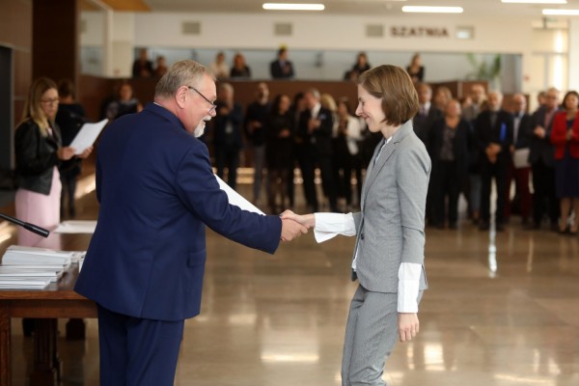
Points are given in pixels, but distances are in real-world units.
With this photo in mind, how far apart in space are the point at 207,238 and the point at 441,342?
17.2ft

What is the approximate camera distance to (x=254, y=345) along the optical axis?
6238 millimetres

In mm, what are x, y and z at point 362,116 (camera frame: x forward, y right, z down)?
(3488, 249, -262)

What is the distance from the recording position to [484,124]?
1260cm

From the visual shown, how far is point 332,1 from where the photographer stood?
21.1 meters

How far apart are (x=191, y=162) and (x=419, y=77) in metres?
17.9

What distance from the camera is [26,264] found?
4.04m

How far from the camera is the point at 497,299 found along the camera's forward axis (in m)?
7.93

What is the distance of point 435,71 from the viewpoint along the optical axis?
995 inches

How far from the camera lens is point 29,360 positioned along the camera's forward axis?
5793 mm

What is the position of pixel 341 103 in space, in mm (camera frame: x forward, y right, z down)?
(14250, 721, -1247)

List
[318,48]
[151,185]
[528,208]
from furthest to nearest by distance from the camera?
[318,48] > [528,208] > [151,185]

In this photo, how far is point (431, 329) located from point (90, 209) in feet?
22.9

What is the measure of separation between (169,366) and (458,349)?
3.17 metres

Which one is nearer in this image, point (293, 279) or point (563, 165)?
point (293, 279)

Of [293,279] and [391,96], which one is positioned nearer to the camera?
[391,96]

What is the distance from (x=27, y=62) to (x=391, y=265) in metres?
10.2

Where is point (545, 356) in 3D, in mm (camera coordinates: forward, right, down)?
(6125, 1538, 982)

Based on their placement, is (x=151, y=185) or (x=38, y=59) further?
(x=38, y=59)

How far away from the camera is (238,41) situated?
24516 millimetres

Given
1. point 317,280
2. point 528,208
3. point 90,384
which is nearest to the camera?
point 90,384

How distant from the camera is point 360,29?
24703 mm

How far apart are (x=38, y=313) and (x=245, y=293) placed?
4.26 m
